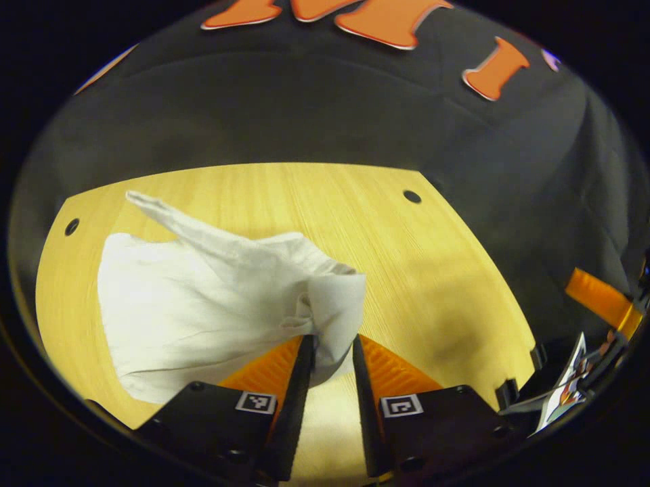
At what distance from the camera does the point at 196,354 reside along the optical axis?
17.1 cm

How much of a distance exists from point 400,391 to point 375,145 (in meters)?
0.595

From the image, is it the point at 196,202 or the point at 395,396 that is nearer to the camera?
the point at 395,396

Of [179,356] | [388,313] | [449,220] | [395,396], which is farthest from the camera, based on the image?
[449,220]

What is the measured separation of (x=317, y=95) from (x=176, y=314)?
0.487 m

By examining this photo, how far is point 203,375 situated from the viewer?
0.157 metres

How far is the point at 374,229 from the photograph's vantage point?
396 millimetres

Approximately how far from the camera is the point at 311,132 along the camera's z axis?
1.474ft

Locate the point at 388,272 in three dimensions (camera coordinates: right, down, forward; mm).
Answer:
(105, 54, 342)

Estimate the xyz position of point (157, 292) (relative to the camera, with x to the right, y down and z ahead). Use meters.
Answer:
(-0.200, 0.064, 0.194)

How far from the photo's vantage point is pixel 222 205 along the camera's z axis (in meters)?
0.356

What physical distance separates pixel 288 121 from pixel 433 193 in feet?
1.469

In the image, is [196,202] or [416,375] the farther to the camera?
[196,202]

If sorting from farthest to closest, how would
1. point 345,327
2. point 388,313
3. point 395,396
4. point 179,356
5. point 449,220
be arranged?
point 449,220 > point 388,313 > point 179,356 > point 345,327 > point 395,396

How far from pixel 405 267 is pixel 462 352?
0.670ft

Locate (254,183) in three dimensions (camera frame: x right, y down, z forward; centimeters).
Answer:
(-14.5, -13.8, 41.0)

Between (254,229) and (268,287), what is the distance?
0.143 metres

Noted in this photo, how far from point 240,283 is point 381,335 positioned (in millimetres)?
202

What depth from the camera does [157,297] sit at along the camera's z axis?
0.190 m

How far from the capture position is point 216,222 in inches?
12.98

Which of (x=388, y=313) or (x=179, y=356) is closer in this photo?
(x=179, y=356)

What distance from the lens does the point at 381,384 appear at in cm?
7.5

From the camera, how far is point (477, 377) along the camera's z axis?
0.778 ft
